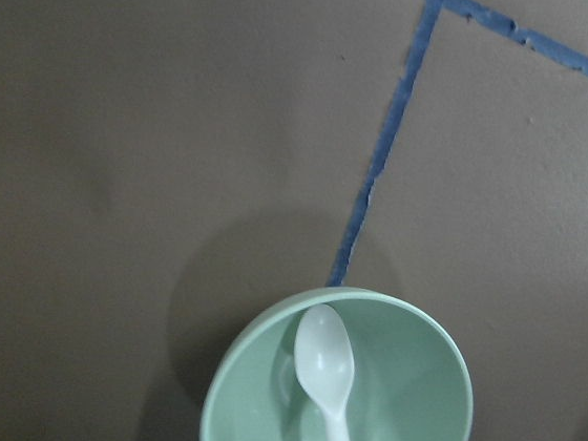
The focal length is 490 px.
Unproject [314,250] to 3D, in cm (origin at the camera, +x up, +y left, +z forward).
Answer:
(-1.7, -1.1, 27.3)

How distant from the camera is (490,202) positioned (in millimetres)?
286

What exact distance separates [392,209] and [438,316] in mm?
74

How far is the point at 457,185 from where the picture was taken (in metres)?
0.280

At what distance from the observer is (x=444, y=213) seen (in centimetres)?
28.2

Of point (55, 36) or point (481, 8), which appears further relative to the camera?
point (481, 8)

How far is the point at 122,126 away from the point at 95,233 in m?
0.056

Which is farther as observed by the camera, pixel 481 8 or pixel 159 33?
pixel 481 8

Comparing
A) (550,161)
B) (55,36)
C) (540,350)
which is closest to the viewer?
(55,36)

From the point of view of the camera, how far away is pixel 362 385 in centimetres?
28.2

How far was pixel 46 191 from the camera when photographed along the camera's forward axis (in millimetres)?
244

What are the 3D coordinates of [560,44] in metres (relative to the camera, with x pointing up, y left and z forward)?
(0.101, -0.153, 0.275)

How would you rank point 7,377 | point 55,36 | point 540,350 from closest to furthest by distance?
point 55,36
point 7,377
point 540,350

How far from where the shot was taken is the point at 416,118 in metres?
0.269

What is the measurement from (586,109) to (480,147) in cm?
7.2

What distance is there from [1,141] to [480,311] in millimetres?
279

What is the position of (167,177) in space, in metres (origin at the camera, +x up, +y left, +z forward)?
(0.022, 0.065, 0.252)

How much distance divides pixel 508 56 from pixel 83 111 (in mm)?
228

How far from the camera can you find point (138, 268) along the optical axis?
0.258 metres

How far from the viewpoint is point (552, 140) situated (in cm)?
28.6

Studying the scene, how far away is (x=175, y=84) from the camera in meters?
0.245

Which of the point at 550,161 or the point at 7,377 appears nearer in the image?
the point at 7,377

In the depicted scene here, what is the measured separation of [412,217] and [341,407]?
11.5cm
